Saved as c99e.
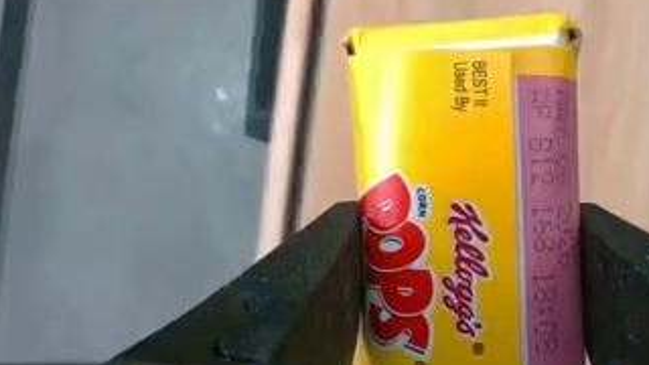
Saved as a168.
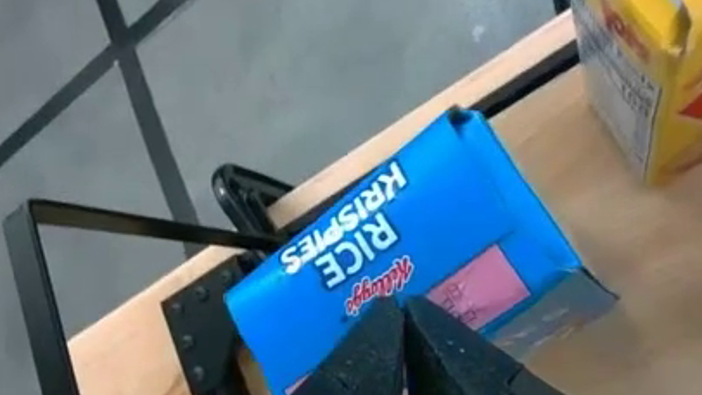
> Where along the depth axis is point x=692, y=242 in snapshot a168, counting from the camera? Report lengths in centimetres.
19.4
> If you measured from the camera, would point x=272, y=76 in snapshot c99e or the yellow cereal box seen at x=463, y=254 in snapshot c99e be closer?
yellow cereal box seen at x=463, y=254 in snapshot c99e
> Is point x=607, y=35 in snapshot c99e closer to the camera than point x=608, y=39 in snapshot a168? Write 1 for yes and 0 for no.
0
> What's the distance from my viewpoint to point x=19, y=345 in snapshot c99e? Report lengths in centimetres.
156.3
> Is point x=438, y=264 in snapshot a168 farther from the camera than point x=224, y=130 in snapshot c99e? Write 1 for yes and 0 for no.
0
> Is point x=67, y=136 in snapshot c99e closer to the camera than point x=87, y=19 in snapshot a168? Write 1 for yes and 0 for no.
1
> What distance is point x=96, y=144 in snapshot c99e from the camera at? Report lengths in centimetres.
147.3
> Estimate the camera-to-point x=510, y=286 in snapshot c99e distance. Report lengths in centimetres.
8.9
